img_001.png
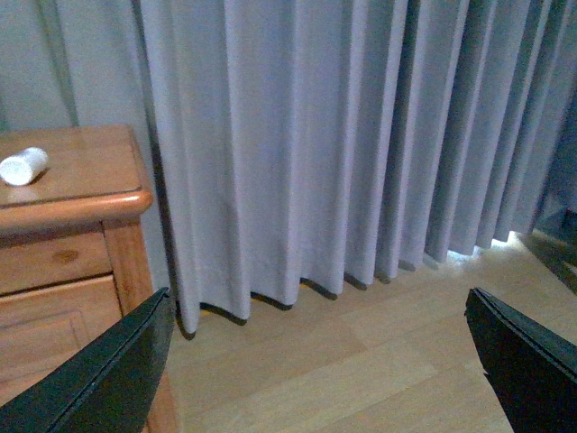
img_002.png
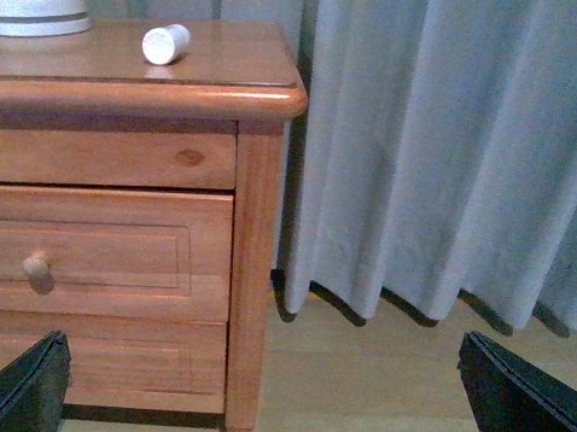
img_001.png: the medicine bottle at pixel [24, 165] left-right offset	Left 28.6 centimeters.
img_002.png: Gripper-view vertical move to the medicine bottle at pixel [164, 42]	Up.
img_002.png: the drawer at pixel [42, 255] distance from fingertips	41.8 centimeters.
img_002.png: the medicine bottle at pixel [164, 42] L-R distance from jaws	Left 6.0 centimeters.
